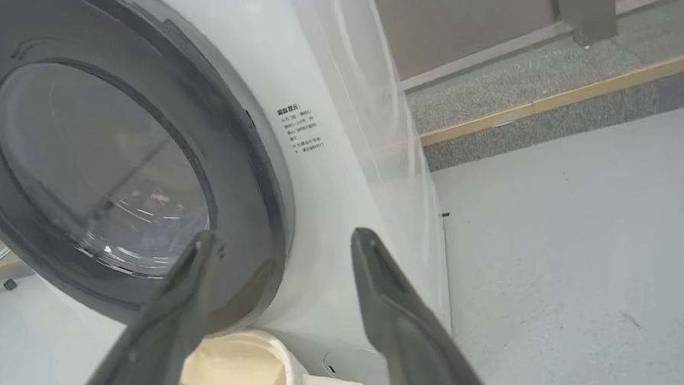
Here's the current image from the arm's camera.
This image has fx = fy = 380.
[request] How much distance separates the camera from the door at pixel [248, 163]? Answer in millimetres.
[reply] About 330 mm.
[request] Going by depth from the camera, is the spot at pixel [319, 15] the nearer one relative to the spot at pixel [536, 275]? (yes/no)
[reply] Yes.
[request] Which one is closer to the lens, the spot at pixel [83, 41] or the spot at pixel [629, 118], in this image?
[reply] The spot at pixel [83, 41].
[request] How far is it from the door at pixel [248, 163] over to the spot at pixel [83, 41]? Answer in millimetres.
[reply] About 187 mm.
